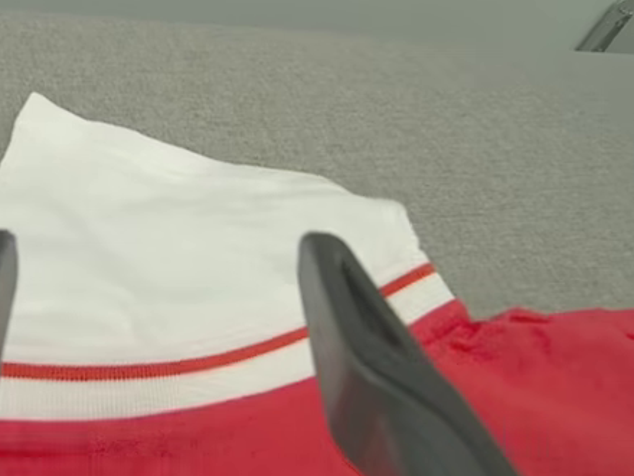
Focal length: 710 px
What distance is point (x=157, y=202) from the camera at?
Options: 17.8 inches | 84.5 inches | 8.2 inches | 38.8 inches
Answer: 8.2 inches
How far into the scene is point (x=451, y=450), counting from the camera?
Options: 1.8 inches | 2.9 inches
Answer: 2.9 inches
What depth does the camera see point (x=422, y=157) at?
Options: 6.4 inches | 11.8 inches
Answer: 11.8 inches
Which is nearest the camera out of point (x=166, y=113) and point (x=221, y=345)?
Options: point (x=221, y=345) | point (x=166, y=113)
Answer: point (x=221, y=345)
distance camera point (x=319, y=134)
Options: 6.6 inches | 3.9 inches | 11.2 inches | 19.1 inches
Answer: 11.2 inches
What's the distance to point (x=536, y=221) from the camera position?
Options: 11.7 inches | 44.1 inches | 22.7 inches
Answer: 11.7 inches
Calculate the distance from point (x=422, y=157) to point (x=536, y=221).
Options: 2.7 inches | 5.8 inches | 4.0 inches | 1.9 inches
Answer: 1.9 inches
